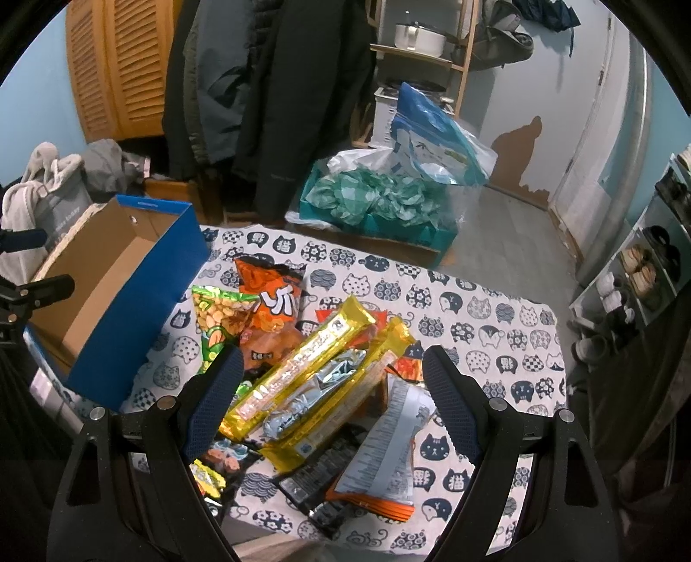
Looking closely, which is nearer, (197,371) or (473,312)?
(197,371)

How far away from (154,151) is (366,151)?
3.074 ft

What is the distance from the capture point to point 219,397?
0.08m

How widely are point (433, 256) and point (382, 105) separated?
1.417ft

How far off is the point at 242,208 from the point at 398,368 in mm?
814

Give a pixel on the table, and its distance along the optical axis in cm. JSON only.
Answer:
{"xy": [496, 320], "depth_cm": 37.7}

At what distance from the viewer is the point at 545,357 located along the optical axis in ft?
1.07

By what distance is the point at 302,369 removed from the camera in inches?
10.67

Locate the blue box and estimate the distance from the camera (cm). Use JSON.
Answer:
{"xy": [143, 294], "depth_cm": 28.5}

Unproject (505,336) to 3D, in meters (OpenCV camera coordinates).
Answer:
(0.280, 0.092, 0.366)

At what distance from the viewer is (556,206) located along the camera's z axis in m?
1.29

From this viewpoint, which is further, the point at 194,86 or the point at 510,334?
the point at 194,86

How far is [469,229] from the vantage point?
1.16 meters

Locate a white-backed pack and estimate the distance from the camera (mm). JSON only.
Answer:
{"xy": [388, 450], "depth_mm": 202}

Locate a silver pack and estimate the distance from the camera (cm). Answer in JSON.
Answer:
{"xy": [311, 397], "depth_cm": 25.8}

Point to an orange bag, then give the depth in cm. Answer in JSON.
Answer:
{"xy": [271, 298], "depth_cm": 31.8}

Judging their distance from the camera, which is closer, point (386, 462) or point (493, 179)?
point (386, 462)

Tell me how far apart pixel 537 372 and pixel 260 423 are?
40.6cm

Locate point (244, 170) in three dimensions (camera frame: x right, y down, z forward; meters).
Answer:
(-0.248, -0.299, 0.660)

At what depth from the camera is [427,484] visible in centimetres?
23.7

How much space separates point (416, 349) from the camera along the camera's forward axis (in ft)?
1.19

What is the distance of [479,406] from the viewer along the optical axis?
69 mm
